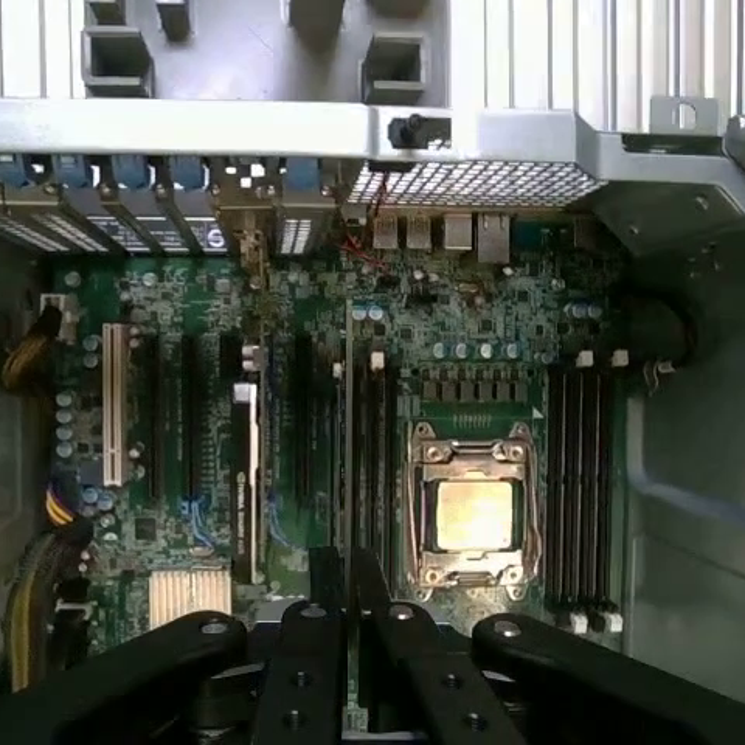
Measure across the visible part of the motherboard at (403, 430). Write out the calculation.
True size ≈ 31.2 cm
Endpoints: (53, 455), (606, 416)
Apparent size = √((606 − 53)² + (455 − 416)²) = 554 px
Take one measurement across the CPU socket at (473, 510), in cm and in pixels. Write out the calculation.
True size ≈ 8.1 cm
Endpoints: (473, 443), (473, 585)
Apparent size = 585 − 443 = 142 px
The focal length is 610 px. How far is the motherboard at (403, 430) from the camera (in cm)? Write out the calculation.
Distance from the camera = focal length × true size / apparent size = 610 × 31.2 / 554 = 34.4 cm
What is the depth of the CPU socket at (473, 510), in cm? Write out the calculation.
Distance from the camera = focal length × true size / apparent size = 610 × 8.1 / 142 = 34.8 cm
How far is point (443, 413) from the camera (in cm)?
34.4
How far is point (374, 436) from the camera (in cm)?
34.0
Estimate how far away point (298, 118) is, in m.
0.187
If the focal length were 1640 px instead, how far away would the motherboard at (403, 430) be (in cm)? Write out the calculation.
Distance from the camera = focal length × true size / apparent size = 1640 × 31.2 / 554 = 92.4 cm
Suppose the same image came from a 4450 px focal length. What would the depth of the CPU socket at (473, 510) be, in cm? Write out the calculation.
Distance from the camera = focal length × true size / apparent size = 4450 × 8.1 / 142 = 253.8 cm
